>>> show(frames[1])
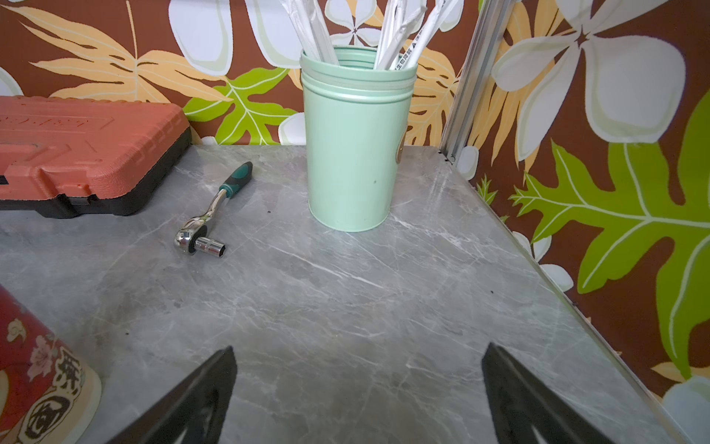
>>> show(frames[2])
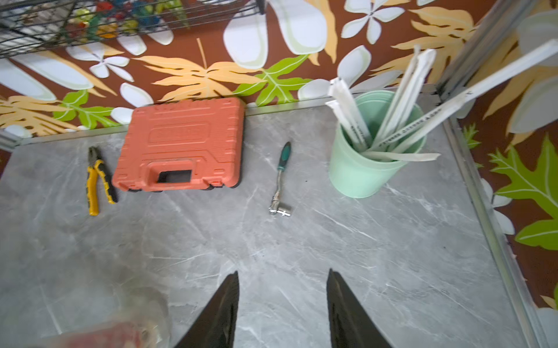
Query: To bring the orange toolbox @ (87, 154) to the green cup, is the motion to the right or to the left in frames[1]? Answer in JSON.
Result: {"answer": "right"}
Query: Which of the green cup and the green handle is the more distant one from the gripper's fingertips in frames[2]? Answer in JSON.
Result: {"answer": "green handle"}
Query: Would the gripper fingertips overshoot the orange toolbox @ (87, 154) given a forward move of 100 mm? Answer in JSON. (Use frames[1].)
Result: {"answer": false}
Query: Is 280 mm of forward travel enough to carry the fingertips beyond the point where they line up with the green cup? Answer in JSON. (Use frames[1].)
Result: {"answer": true}
